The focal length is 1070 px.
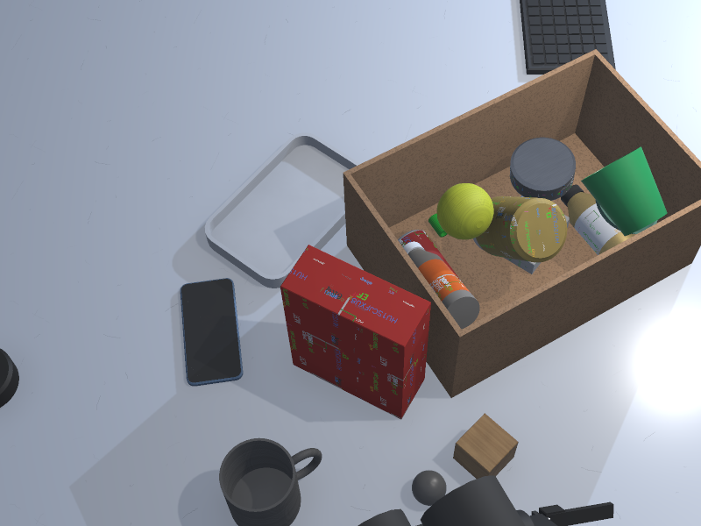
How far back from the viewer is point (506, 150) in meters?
1.463

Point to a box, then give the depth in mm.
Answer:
(356, 330), 1176 mm

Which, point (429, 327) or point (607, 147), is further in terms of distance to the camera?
point (607, 147)

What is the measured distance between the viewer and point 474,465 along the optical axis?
1250 millimetres

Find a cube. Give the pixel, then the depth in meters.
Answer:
(485, 448), 1.244 meters

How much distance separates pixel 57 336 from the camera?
1.391m

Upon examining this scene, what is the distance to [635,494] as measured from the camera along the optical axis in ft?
4.149

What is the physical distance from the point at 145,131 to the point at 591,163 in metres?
0.642

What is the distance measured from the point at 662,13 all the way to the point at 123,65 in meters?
0.827

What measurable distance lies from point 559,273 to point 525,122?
206mm

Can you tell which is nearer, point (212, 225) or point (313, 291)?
point (313, 291)

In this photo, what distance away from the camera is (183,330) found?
4.534ft

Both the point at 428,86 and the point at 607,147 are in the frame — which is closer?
the point at 607,147

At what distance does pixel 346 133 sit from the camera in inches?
60.86

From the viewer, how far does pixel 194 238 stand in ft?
4.794

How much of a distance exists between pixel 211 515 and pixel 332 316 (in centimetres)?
29.2

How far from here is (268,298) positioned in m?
1.411

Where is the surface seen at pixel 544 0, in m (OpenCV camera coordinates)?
(0.298, -0.403, 1.645)

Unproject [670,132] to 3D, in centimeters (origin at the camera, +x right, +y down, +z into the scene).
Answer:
(39.5, -16.1, 132.2)
